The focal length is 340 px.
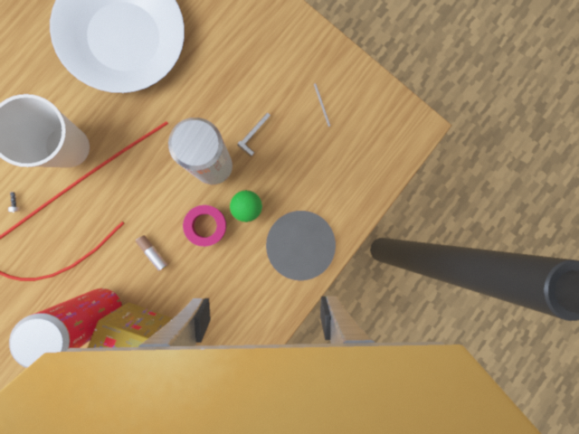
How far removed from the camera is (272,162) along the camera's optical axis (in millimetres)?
471

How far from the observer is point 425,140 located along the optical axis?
49.3 cm

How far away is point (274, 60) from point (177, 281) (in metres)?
0.34

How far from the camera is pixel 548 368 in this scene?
130.1 cm

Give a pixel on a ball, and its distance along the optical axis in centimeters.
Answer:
[245, 206], 42.4 centimeters

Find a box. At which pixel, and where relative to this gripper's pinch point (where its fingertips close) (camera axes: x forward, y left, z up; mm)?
(127,327), offset (210, 169, -79)

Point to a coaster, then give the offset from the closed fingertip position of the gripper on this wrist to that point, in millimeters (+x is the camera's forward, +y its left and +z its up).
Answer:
(300,245), offset (305, -27, 5)

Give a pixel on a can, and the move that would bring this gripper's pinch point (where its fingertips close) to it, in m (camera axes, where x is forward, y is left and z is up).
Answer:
(201,150), offset (0.167, 0.075, 0.110)

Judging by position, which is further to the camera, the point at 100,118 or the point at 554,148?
the point at 554,148

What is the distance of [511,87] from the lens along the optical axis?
1309 mm

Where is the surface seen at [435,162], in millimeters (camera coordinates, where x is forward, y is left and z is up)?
(1273, -554, 208)

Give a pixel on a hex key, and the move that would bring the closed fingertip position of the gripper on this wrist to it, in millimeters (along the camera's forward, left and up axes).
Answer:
(251,135), offset (297, 40, 157)

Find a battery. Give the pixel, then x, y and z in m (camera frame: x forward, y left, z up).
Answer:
[151, 252], at (0.440, 0.181, -0.047)

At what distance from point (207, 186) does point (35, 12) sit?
32.1cm

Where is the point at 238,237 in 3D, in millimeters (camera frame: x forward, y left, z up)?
(465, 71, -28)

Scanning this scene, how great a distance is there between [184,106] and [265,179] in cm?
15.0

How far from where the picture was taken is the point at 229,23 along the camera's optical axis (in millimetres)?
469

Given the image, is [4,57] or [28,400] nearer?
[28,400]

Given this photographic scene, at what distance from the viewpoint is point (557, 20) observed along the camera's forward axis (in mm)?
1333

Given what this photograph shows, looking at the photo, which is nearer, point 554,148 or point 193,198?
point 193,198

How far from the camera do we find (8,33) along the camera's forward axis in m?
0.44

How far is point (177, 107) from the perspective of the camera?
460 mm

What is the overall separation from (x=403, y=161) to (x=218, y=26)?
0.32 m
